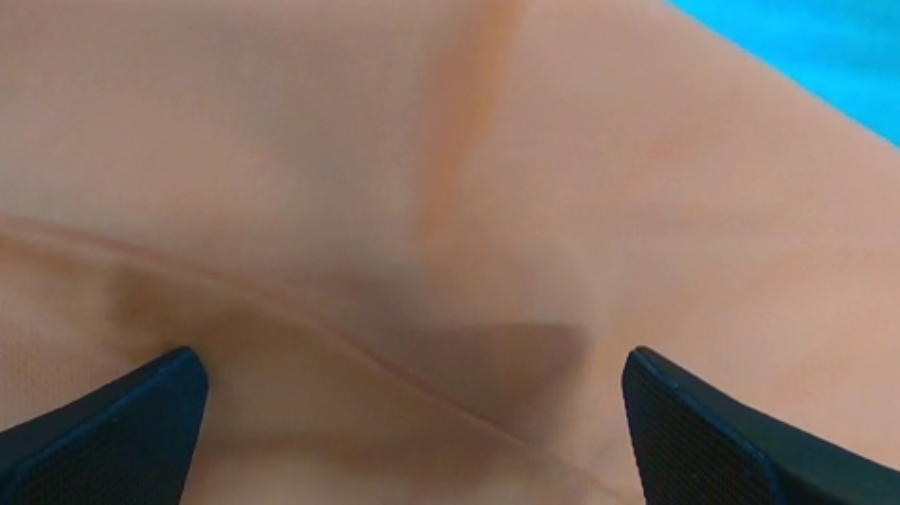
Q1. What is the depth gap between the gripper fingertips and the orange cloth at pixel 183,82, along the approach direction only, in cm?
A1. 3.7 centimeters.

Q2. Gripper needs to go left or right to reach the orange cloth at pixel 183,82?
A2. Hmm, left.

